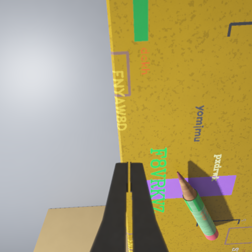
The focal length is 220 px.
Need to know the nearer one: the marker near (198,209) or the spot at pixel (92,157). The marker near (198,209).
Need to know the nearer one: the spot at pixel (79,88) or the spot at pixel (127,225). The spot at pixel (127,225).
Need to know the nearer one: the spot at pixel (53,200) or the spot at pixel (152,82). The spot at pixel (152,82).
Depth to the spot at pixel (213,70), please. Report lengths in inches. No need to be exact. 7 inches.
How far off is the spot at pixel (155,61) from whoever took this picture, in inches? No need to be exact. 6 inches.
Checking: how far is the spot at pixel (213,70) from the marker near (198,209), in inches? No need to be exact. 5 inches.
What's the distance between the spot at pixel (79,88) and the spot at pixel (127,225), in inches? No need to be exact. 36 inches.
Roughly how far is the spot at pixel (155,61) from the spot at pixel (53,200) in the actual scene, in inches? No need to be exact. 60 inches.
